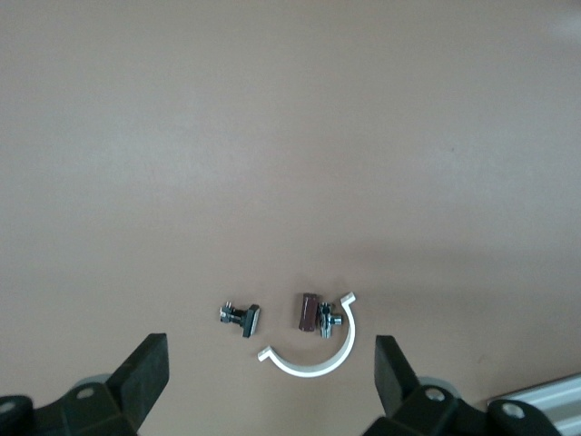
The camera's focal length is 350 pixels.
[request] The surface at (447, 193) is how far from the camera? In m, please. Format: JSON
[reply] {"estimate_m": 0.612}
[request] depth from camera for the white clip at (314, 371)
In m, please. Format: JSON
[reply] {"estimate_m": 0.615}
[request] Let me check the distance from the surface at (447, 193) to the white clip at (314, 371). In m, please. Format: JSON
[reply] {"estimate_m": 0.387}
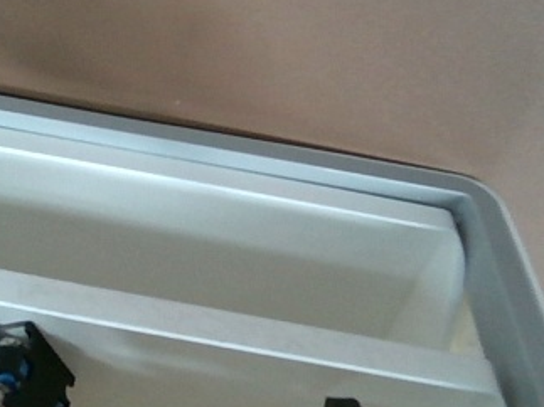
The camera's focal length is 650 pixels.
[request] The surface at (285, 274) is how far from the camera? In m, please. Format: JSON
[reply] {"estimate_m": 0.268}
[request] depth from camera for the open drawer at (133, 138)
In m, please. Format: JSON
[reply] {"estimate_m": 0.236}
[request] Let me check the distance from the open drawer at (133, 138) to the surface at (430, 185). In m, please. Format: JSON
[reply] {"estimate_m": 0.111}
